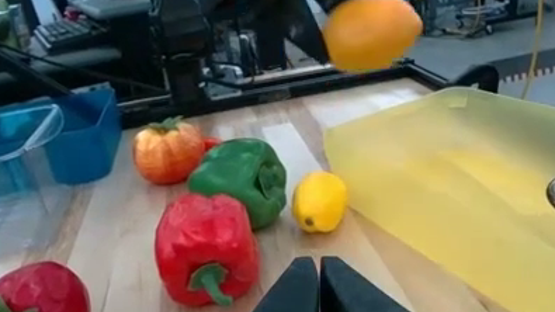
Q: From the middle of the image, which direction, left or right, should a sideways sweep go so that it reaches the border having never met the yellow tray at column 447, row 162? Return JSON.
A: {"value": "left"}
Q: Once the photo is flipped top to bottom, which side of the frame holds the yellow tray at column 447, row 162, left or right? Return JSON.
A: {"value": "right"}
